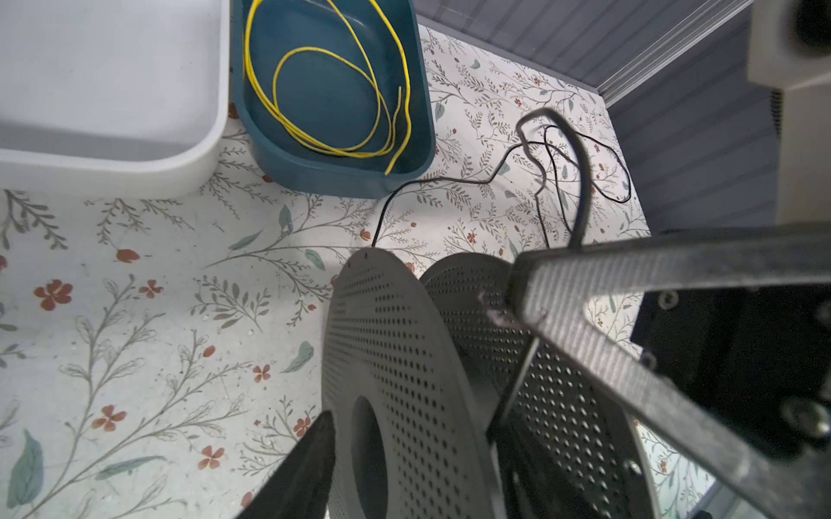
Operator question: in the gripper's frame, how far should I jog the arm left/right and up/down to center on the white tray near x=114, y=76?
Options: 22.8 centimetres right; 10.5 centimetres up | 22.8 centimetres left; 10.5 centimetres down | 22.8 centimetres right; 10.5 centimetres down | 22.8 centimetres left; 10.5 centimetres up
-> 22.8 centimetres left; 10.5 centimetres up
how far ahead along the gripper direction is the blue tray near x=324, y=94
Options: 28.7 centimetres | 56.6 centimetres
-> 28.7 centimetres
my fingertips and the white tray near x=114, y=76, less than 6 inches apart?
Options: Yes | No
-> No
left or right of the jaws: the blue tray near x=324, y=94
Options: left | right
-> left
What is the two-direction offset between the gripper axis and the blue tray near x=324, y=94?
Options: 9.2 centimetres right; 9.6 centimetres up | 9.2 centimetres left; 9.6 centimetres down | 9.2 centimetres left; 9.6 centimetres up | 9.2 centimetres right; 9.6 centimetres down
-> 9.2 centimetres left; 9.6 centimetres up
